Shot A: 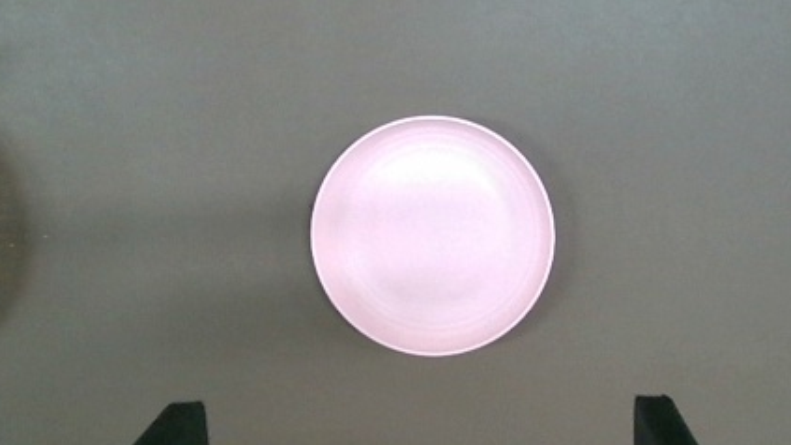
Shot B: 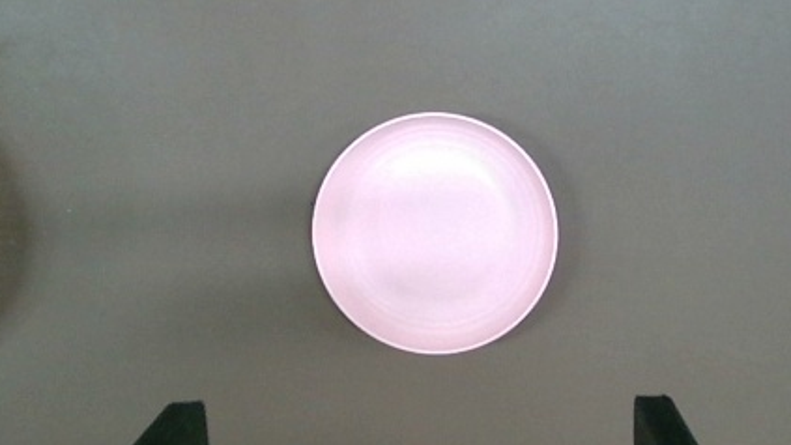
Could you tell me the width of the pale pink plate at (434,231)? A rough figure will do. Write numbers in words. Twenty centimetres.
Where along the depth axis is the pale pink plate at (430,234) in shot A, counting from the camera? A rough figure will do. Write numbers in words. Sixty centimetres.
